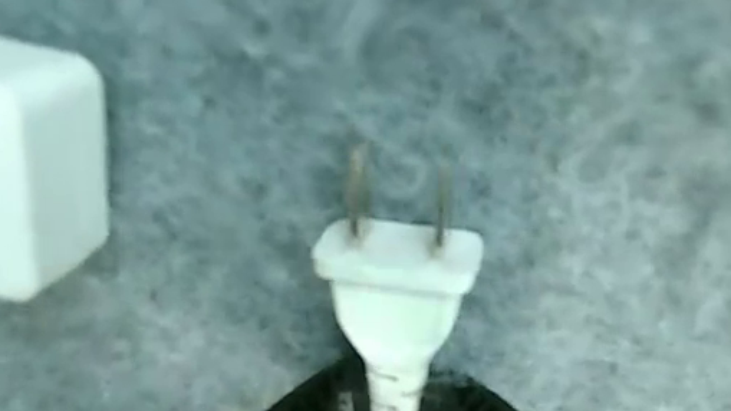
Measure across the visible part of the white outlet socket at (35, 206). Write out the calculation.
Actual span: about 2.9 cm
Edges: (35, 46), (35, 295)
Apparent span = 295 - 46 = 249 px
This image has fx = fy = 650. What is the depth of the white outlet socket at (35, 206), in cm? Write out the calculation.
Distance = focal length * actual span / apparent span = 650 * 2.9 / 249 = 7.6 cm
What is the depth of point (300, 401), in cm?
10.4
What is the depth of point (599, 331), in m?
0.100
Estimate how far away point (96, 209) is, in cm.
8.8
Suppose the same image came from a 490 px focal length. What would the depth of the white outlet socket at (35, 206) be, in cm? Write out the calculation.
Distance = focal length * actual span / apparent span = 490 * 2.9 / 249 = 5.7 cm
